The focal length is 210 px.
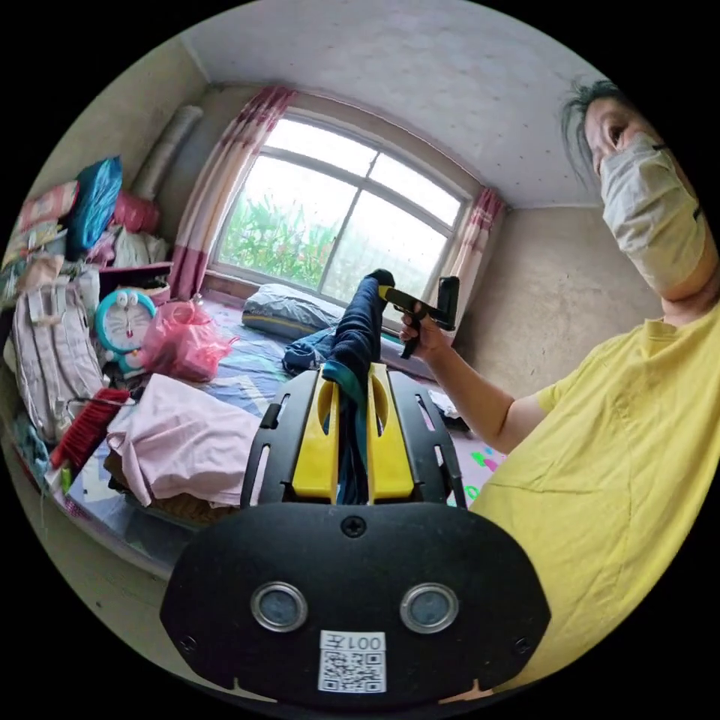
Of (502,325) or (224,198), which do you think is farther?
(502,325)

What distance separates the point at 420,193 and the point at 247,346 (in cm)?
289.4

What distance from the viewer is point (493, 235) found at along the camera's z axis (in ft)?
8.696

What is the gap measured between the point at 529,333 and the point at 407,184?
2.487 metres

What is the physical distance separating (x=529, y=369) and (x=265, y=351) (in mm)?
2703

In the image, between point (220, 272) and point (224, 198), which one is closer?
point (224, 198)

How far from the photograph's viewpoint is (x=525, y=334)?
213.9cm

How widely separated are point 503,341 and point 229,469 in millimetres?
2979

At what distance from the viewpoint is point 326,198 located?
214.3 centimetres

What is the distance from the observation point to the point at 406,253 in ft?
8.809

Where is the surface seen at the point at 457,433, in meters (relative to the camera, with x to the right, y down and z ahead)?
(0.783, 0.572, 1.638)

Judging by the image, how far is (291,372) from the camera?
1.334m

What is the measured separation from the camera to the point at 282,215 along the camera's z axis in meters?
2.123

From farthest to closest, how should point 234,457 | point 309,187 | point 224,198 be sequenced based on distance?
point 309,187 → point 224,198 → point 234,457

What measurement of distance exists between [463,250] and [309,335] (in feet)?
7.991

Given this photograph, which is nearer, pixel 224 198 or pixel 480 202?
pixel 224 198

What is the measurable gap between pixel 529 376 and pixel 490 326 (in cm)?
91.8

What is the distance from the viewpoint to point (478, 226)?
7.810 feet

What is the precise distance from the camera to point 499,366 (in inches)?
94.51

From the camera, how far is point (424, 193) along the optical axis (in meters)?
2.307

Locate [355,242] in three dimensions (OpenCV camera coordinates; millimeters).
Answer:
(-119, -1588, 2489)

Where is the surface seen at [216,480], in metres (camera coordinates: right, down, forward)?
(-0.314, 0.244, 0.347)

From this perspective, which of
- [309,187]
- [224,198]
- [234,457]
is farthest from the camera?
[309,187]
